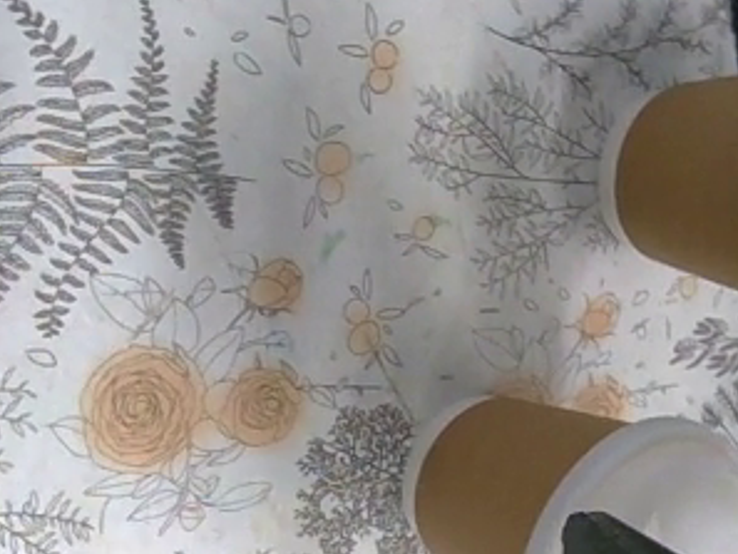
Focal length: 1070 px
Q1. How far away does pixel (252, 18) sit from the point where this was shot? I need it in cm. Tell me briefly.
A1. Seen from the camera, pixel (252, 18) lies at a depth of 32.4 cm.

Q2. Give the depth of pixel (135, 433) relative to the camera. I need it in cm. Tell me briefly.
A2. Seen from the camera, pixel (135, 433) lies at a depth of 32.4 cm.

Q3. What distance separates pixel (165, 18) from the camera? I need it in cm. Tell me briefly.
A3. The distance from the camera to pixel (165, 18) is 31.0 cm.

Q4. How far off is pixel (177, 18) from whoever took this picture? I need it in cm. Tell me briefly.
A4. From the lens, pixel (177, 18) is about 31.2 cm away.

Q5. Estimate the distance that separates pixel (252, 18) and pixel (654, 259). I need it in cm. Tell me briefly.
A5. The estimated distance from pixel (654, 259) to pixel (252, 18) is 17.2 cm.

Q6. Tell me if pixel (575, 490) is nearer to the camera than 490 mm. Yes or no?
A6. Yes.

